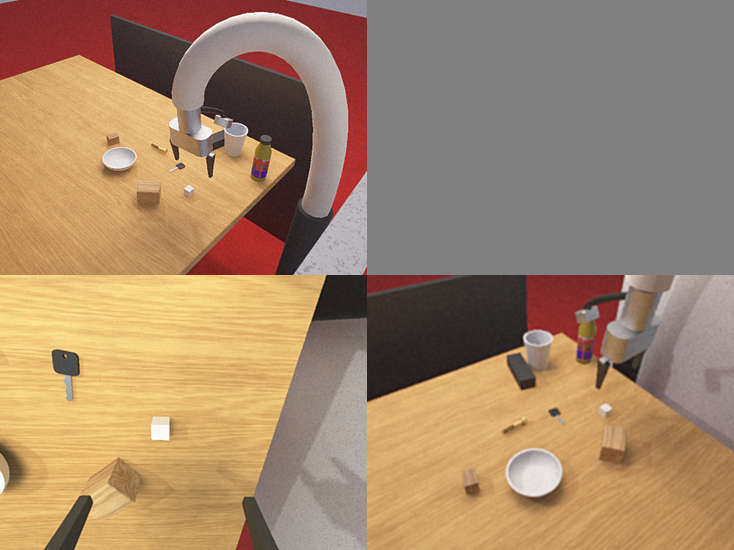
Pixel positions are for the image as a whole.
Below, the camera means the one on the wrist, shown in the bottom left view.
the surface at [219, 539] vs the block near [160, 427] nearer ... the block near [160, 427]
the surface at [95, 325] vs the surface at [203, 417] nearer ... the surface at [95, 325]
the surface at [188, 549] vs the key near [66, 368] nearer ... the key near [66, 368]
the surface at [230, 496] vs the surface at [333, 420] nearer ... the surface at [230, 496]
the surface at [60, 447] observed depth ... 216 mm
Euclidean the block near [160, 427]–the key near [66, 368] ... 112 mm
